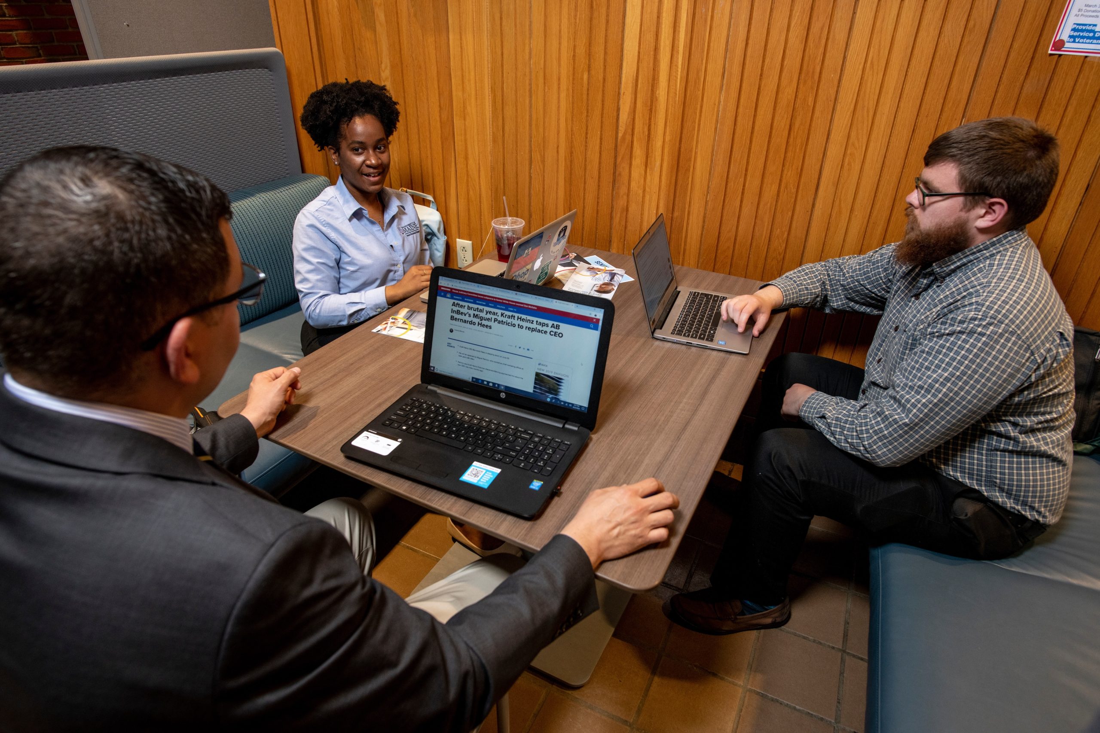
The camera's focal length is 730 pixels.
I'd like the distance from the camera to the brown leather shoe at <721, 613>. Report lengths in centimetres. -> 156.3
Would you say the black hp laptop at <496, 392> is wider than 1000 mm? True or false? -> False.
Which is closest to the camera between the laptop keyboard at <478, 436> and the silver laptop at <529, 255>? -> laptop keyboard
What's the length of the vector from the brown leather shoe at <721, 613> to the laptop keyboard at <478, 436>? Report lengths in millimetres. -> 735
